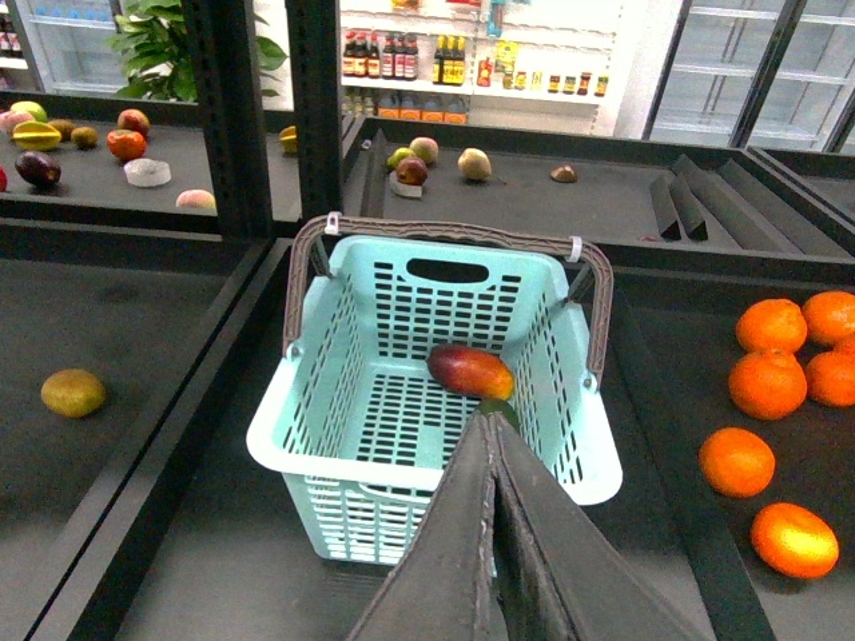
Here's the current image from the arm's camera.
Tell me the width of the mango in the real world. Tell me briefly. Answer: About 6.4 cm, judging by the image.
Length of the mango (longest side)? Answer in a sentence. Answer: It's 11.8 cm long.
Out of the mango and the basket, which one is the farther away? Answer in a sentence. Answer: The mango is deeper.
The basket at (x=584, y=461) is how far from the mango at (x=470, y=373)? Tell me briefly. Answer: approx 27.6 cm
